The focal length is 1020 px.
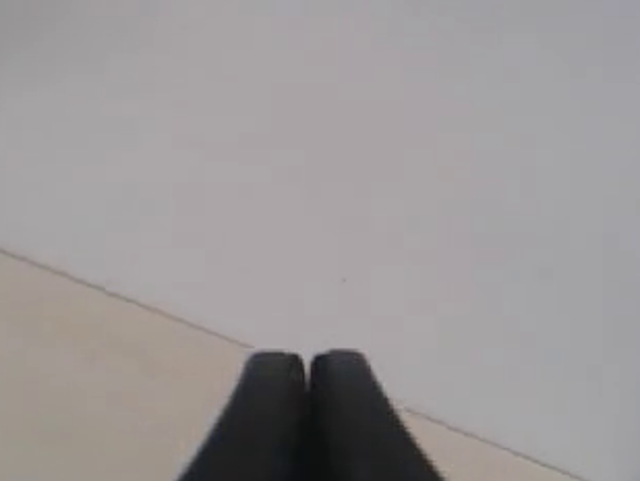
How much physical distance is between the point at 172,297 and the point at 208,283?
2.3cm

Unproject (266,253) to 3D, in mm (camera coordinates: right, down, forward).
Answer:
(-30, 7, 571)

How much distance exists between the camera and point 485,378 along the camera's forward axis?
67.1 cm

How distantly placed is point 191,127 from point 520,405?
0.320m

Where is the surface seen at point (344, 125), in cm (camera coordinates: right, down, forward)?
(1.2, -5.7, 50.6)

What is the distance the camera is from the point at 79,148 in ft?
1.646

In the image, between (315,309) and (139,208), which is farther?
(315,309)

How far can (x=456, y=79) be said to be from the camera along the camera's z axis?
0.490 meters

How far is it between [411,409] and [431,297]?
11.4 centimetres

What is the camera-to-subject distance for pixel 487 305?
2.031 feet

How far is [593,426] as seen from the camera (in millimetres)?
713

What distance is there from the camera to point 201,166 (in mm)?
519

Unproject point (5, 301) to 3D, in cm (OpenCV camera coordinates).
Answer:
(-15.9, 3.1, 52.1)

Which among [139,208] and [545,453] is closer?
[139,208]

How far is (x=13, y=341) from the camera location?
1.675 ft

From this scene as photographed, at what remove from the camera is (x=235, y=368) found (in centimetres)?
60.3

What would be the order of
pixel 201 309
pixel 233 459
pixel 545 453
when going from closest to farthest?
pixel 233 459 < pixel 201 309 < pixel 545 453

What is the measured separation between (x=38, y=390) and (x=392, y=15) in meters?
0.247

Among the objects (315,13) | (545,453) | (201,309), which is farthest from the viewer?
(545,453)

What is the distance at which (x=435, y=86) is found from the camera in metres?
0.492

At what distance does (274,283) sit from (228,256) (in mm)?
35

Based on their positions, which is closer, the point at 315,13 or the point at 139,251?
the point at 315,13

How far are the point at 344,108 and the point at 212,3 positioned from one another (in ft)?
0.295
